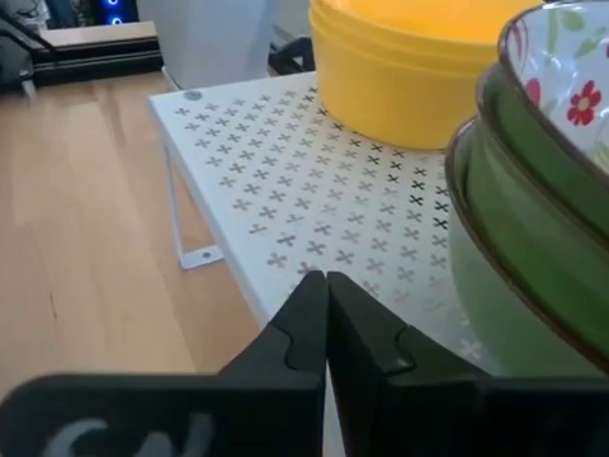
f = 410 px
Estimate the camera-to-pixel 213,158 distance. About 0.21 meters from the camera.
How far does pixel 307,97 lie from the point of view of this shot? Close to 0.26 meters.
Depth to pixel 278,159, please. The depth is 0.21 meters.
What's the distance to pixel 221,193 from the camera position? Somewhere near 0.19 meters.
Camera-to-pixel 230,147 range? Its depth is about 0.22 meters.
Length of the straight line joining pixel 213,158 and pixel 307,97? Looks like 0.09 meters.
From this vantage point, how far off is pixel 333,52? I'd say 0.22 meters.
